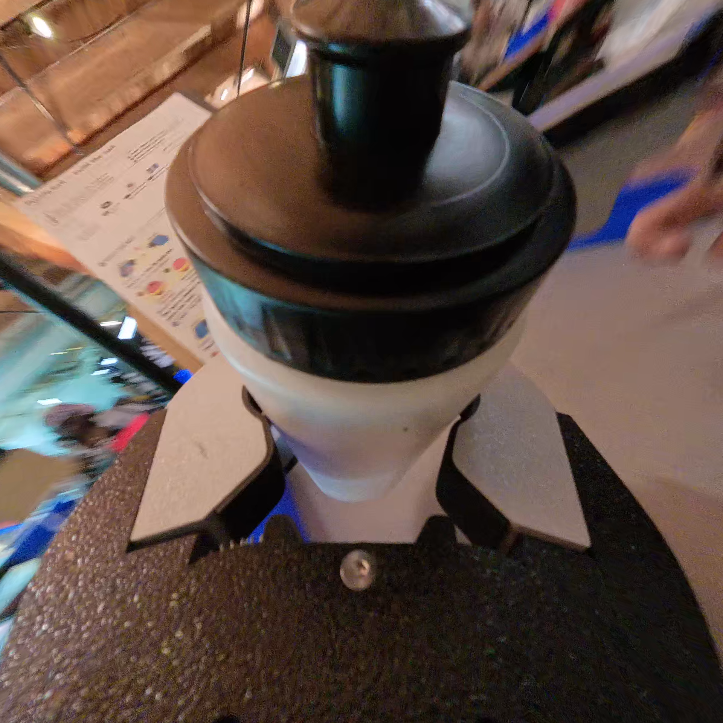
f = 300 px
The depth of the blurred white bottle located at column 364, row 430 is 62 mm.
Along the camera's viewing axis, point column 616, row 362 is 219 mm out.
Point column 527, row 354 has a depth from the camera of 280 mm.
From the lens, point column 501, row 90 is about 2578 mm away.
